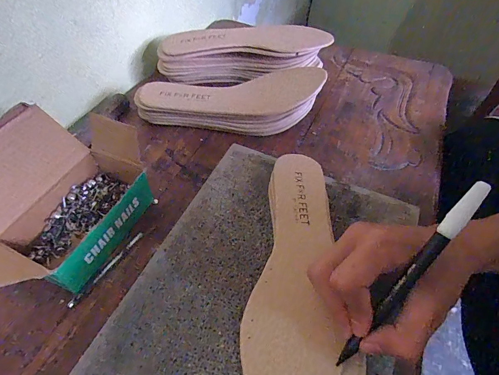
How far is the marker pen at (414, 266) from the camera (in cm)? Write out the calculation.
Opposite edges: (486, 181), (339, 366)
Real span across the line of sight ≈ 15.1 cm
Span in the image = sqrt((486 - 339)^2 + (366 - 181)^2) = 236 px
Focal length ≈ 310 px
Distance from the camera = focal length * real span / span in the image = 310 * 15.1 / 236 = 19.8 cm
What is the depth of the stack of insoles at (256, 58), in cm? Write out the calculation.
Opposite edges: (157, 53), (333, 42)
Real span across the line of sight ≈ 26.9 cm
Span in the image = sqrt((333 - 157)^2 + (53 - 42)^2) = 176 px
Distance from the camera = focal length * real span / span in the image = 310 * 26.9 / 176 = 47.4 cm
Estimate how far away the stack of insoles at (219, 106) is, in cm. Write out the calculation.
Opposite edges: (134, 102), (325, 83)
Real span across the line of sight ≈ 25.5 cm
Span in the image = sqrt((325 - 134)^2 + (102 - 83)^2) = 192 px
Distance from the camera = focal length * real span / span in the image = 310 * 25.5 / 192 = 41.2 cm
